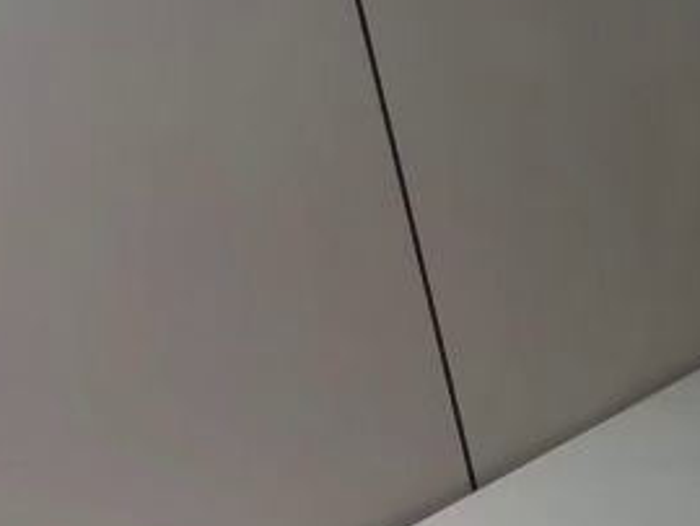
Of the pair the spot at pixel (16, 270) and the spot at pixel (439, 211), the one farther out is the spot at pixel (439, 211).
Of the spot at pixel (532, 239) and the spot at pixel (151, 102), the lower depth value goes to the spot at pixel (151, 102).
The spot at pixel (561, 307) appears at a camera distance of 26.9 inches.
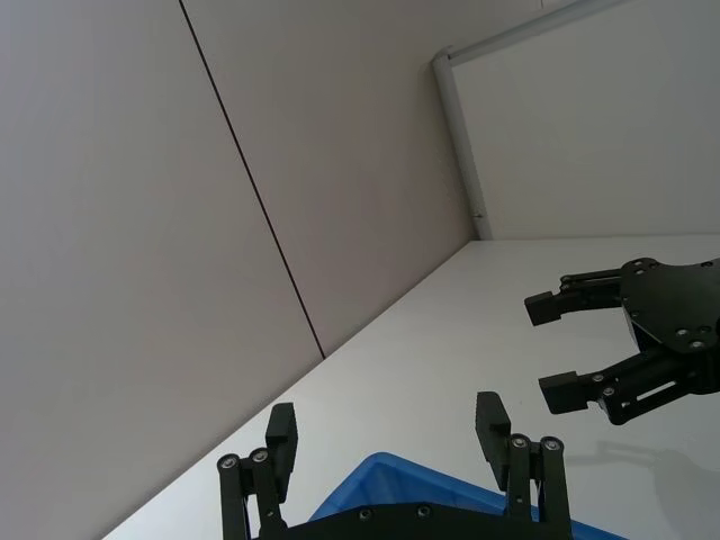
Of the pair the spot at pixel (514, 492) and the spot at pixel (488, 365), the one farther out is the spot at pixel (488, 365).
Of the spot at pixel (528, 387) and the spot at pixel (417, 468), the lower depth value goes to the spot at pixel (417, 468).
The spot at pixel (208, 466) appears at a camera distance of 19.1 inches.
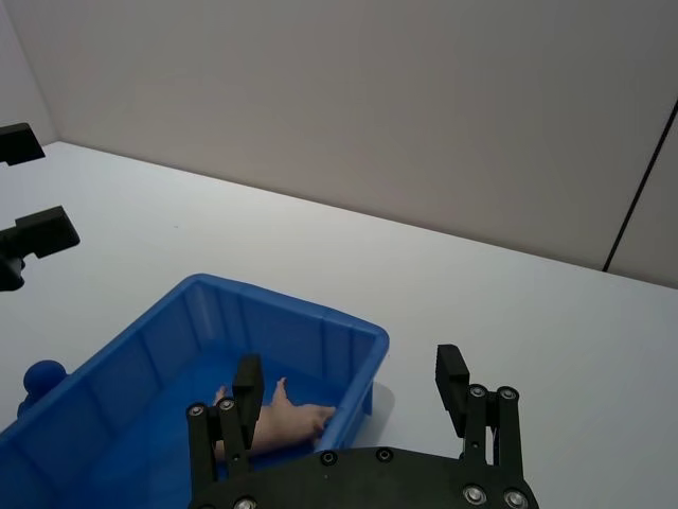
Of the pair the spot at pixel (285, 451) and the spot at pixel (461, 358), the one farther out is the spot at pixel (285, 451).
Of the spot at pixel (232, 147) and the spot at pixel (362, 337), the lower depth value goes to the spot at pixel (362, 337).
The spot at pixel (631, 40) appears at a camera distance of 13.7 inches.
